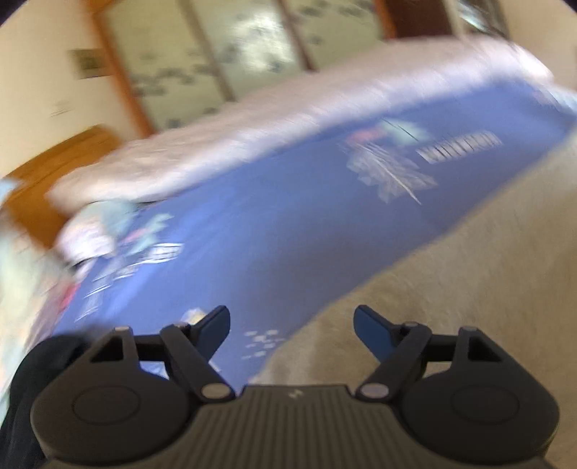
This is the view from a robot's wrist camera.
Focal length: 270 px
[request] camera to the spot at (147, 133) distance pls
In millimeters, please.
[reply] 1663 mm
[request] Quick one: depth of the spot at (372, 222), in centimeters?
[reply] 28 cm
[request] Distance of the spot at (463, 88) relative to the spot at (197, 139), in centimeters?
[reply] 89 cm
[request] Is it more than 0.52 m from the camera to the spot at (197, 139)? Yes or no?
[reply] yes
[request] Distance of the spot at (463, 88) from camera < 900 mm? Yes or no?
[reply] yes
